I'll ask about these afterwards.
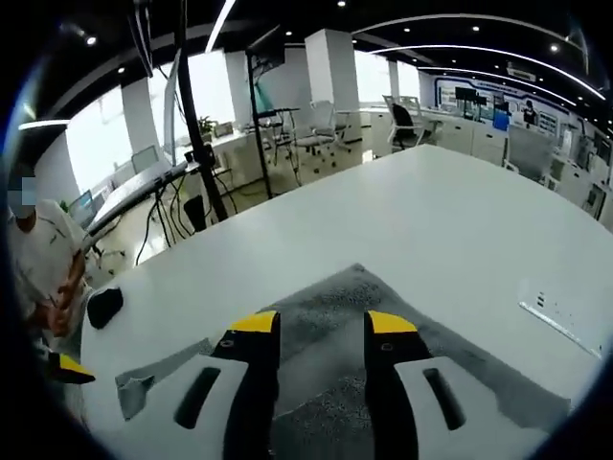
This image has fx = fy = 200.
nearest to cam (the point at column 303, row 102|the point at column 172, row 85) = the point at column 172, row 85
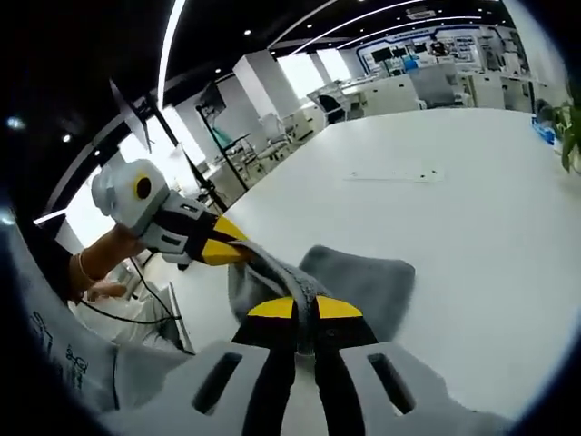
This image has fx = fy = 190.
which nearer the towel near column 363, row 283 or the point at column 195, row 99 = the towel near column 363, row 283
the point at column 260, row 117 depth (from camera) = 4.54 m
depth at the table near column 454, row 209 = 0.26 m
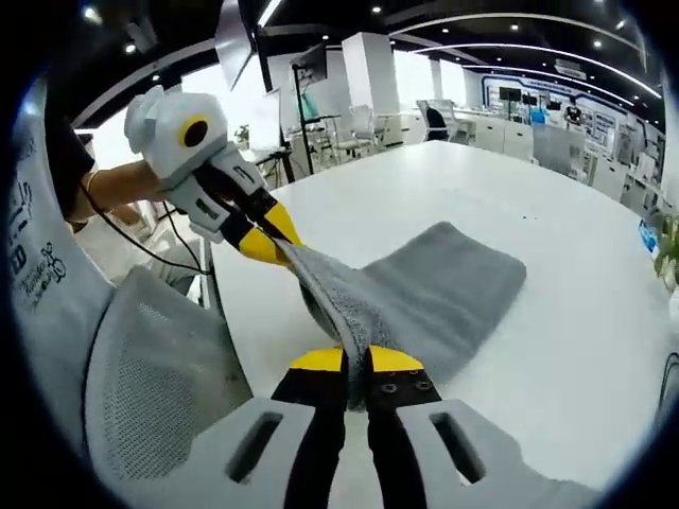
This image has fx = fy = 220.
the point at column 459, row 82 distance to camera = 4.74 m
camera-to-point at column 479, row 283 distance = 0.28 m
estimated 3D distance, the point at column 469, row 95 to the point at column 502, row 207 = 7.10 m
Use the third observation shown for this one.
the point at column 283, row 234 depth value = 0.19 m
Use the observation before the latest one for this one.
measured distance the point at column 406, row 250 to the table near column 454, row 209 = 0.13 m
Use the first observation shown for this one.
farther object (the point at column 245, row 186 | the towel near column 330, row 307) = the point at column 245, row 186
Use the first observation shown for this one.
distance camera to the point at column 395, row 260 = 0.23 m
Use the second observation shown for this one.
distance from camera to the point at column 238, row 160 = 2.28 m
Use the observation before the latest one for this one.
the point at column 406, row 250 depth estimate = 0.27 m
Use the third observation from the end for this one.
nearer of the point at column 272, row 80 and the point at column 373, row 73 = the point at column 272, row 80
